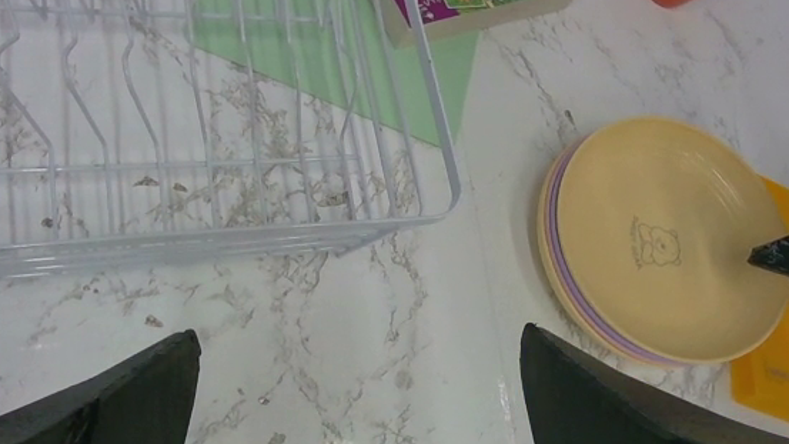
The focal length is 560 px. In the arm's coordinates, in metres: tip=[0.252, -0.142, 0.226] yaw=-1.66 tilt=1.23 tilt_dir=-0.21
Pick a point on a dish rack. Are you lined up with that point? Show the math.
Dish rack: at (74, 137)
Going straight down, the gripper lands at: (250, 412)
Offset right in the image: about -0.121 m
Offset up in the image: about 0.166 m
Image right, in the arm's axes = (cos(yaw), sin(yaw)) = (cos(-1.66), sin(-1.66)) = (-0.089, -0.996)
Image up, in the arm's axes = (-sin(yaw), cos(yaw)) = (0.996, -0.089)
Move = offset right * image right + offset up * image up = -0.121 * (-0.089, -0.996) + 0.166 * (0.996, -0.089) = (0.176, 0.106) m
New position = tip + move = (0.252, -0.142) + (0.176, 0.106) = (0.428, -0.036) m
Distance to move = sqrt(0.176^2 + 0.106^2) = 0.205 m
Lined up (within 0.02 m)? 0.205 >= 0.02, so no
